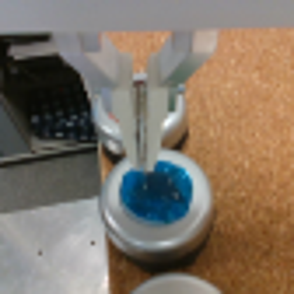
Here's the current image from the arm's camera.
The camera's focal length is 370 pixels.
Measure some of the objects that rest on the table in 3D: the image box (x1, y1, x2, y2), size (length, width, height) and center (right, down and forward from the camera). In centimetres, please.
- silver metal bowl: [102, 150, 214, 266]; [6.4, 6.1, 4.0]; [0.7, 4.1, 22.5] cm

